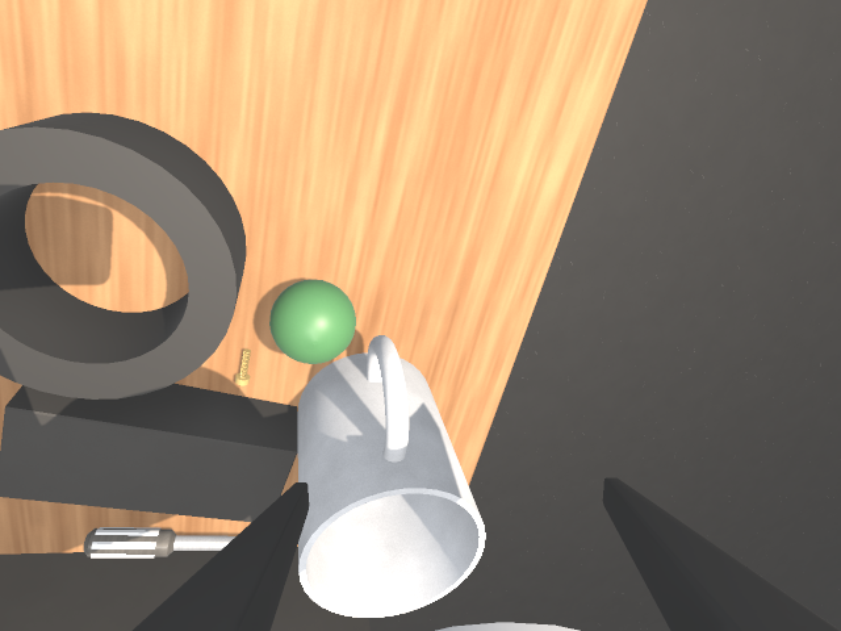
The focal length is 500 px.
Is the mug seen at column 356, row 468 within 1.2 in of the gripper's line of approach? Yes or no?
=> No
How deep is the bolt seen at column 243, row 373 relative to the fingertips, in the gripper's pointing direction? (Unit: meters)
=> Something like 0.116 m.
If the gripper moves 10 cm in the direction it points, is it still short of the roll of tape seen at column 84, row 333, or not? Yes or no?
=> No
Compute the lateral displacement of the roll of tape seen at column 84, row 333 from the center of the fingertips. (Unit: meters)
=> About 0.164 m to the left.
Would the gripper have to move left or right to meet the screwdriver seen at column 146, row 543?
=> Left, no doubt.
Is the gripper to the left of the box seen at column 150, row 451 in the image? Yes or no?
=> No
